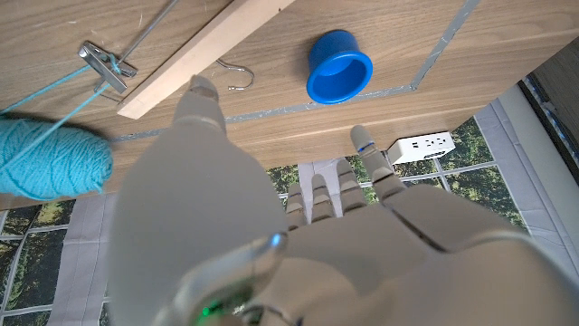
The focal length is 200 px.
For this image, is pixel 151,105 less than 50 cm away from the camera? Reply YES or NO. YES
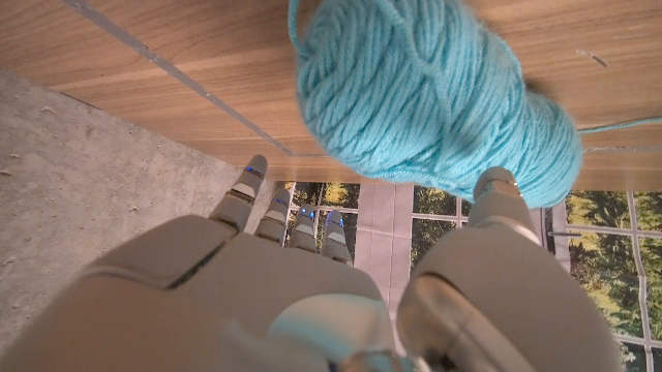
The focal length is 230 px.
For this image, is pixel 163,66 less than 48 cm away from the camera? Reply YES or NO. YES
